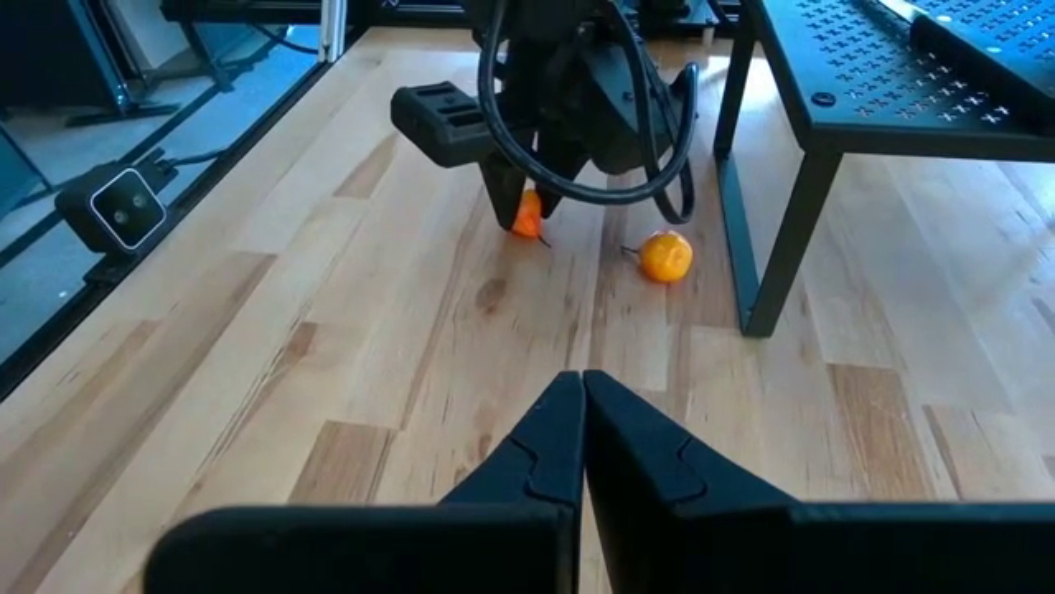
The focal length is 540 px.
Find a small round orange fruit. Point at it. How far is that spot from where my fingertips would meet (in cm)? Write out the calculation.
Where the fingertips would meet: pixel (590, 389), depth: about 10.9 cm
Small round orange fruit: pixel (665, 253), depth: about 32.9 cm
Ahead = object depth - fingertip depth = 32.9 - 10.9 = 22.0 cm
Right of the fingertips: about 6.7 cm
Down from the fingertips: about -4.6 cm
Total distance = sqrt(ahead^2 + right^2 + down^2) = sqrt(22.0^2 + 6.7^2 + (-4.6)^2) = 23.5 cm
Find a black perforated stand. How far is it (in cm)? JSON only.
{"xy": [881, 101], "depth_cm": 22.5}
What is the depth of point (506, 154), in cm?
26.4
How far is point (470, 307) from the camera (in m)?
0.331
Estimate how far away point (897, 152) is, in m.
0.216
